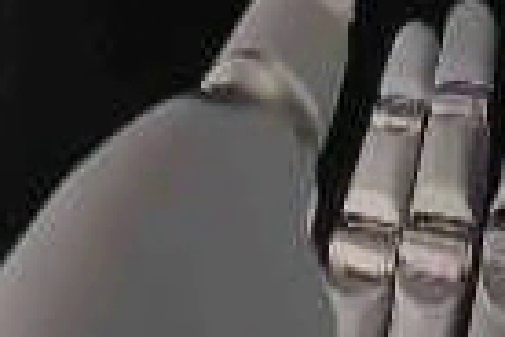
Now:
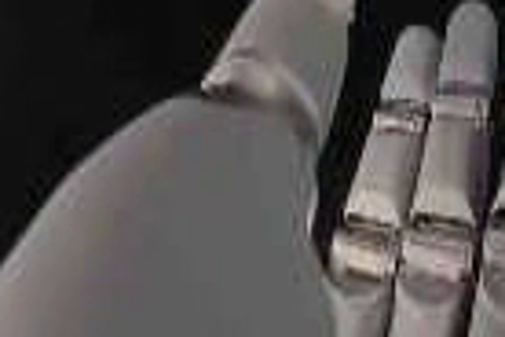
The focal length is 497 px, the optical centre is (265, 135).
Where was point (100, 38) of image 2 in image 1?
[106, 55]
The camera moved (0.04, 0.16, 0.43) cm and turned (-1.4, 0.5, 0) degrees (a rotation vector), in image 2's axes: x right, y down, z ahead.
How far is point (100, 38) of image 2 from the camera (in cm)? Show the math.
Same point in image 1: (106, 55)
Lens distortion: too large to triangulate
Depth by eye ~ 74.0 cm
